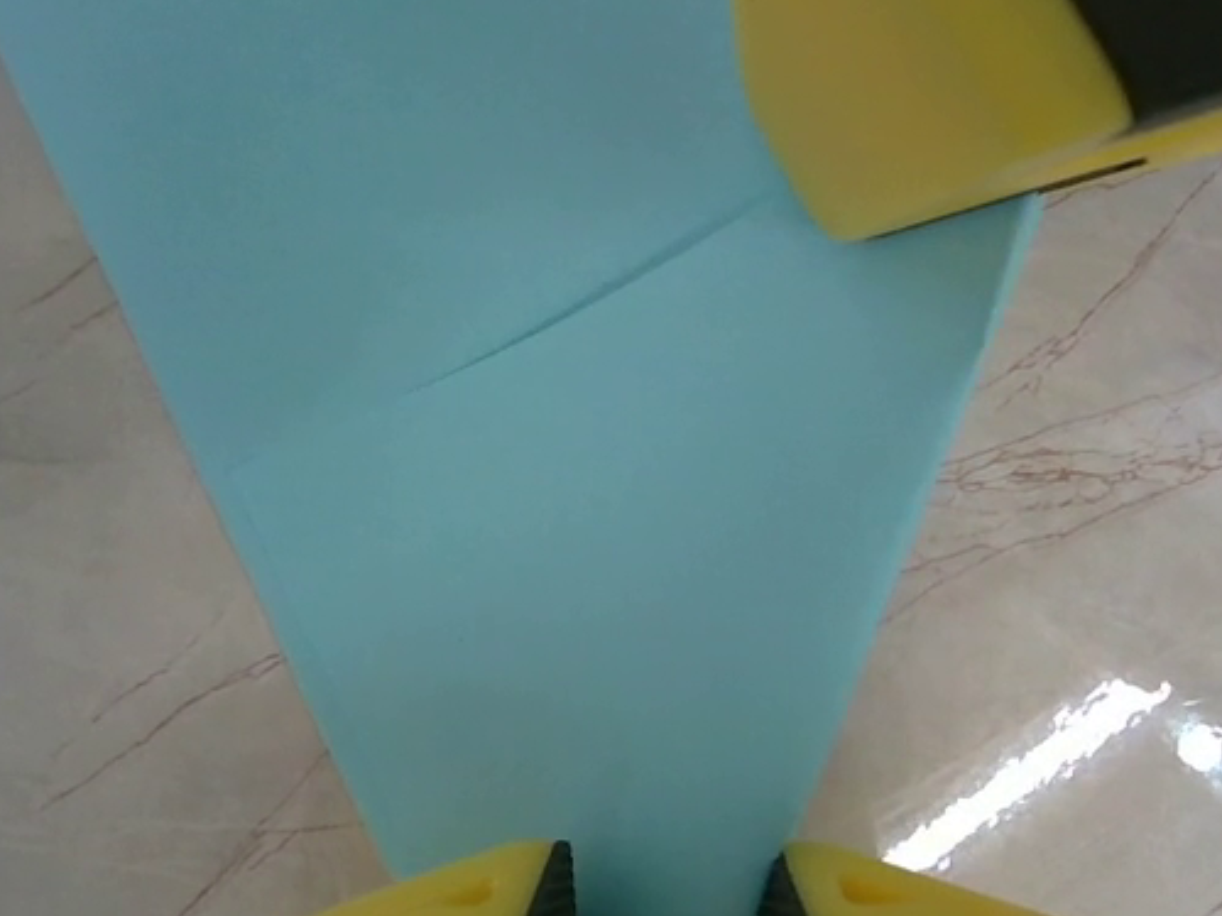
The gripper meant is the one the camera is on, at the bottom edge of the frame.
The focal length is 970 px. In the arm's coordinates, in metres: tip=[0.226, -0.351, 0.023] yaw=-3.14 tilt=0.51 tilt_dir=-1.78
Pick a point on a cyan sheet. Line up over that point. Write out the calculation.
Cyan sheet: at (564, 437)
Spot straight below the gripper: (657, 870)
Offset right in the image ≈ -0.009 m
Offset up in the image ≈ 0.045 m
Image right, in the arm's axes = (cos(yaw), sin(yaw)) = (cos(-3.14), sin(-3.14)) = (-1.000, -0.002)
Image up, in the arm's axes = (-sin(yaw), cos(yaw)) = (0.002, -1.000)
Move = offset right · image right + offset up · image up = -0.009 · (-1.000, -0.002) + 0.045 · (0.002, -1.000) = (0.009, -0.045) m
New position = tip + move = (0.226, -0.351) + (0.009, -0.045) = (0.235, -0.396) m
Length of the move = √(0.009² + (-0.045)²) = 0.046 m
Lined up already (within 0.02 m)? 0.046 ≥ 0.02, so no
